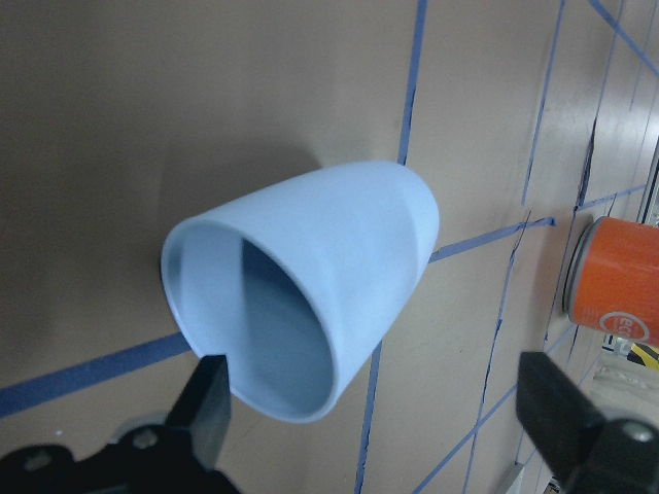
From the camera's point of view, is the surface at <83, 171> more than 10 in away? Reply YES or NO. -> NO
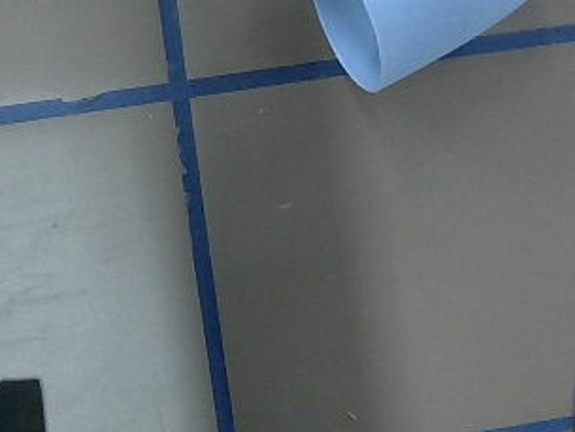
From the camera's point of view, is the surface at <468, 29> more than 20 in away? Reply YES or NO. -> NO
